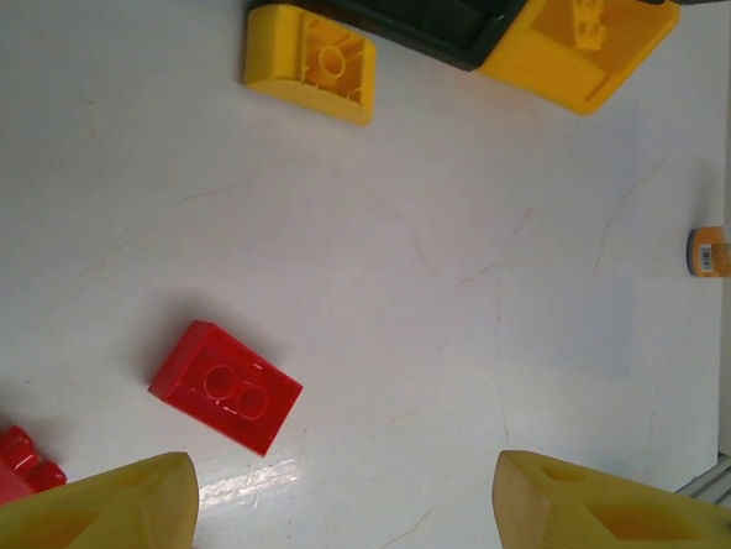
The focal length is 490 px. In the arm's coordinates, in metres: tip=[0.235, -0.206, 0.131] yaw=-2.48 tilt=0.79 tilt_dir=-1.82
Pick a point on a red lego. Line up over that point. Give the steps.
Red lego: at (225, 385)
Where the gripper would land: (175, 400)
Offset right in the picture ≈ 0.019 m
Offset up in the picture ≈ 0.003 m
Picture right, in the arm's axes = (cos(yaw), sin(yaw)) = (cos(-2.48), sin(-2.48)) = (-0.789, -0.614)
Picture up, in the arm's axes = (-sin(yaw), cos(yaw)) = (0.614, -0.789)
Move = offset right × picture right + offset up × picture up = 0.019 × (-0.789, -0.614) + 0.003 × (0.614, -0.789) = (-0.013, -0.014) m
Target = tip + move = (0.235, -0.206) + (-0.013, -0.014) = (0.222, -0.220) m
Distance to move = √((-0.013)² + (-0.014)²) = 0.019 m
Lined up already (within 0.02 m)? 0.019 < 0.02, so yes
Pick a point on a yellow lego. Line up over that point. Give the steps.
Yellow lego: at (313, 62)
Where the gripper would land: (175, 400)
Offset right in the picture ≈ 0.058 m
Offset up in the picture ≈ 0.132 m
Picture right, in the arm's axes = (cos(yaw), sin(yaw)) = (cos(-2.48), sin(-2.48)) = (-0.789, -0.614)
Picture up, in the arm's axes = (-sin(yaw), cos(yaw)) = (0.614, -0.789)
Move = offset right × picture right + offset up × picture up = 0.058 × (-0.789, -0.614) + 0.132 × (0.614, -0.789) = (0.035, -0.140) m
Target = tip + move = (0.235, -0.206) + (0.035, -0.140) = (0.270, -0.346) m
Distance to move = √(0.035² + (-0.140)²) = 0.144 m
Lined up already (within 0.02 m)? 0.144 ≥ 0.02, so no
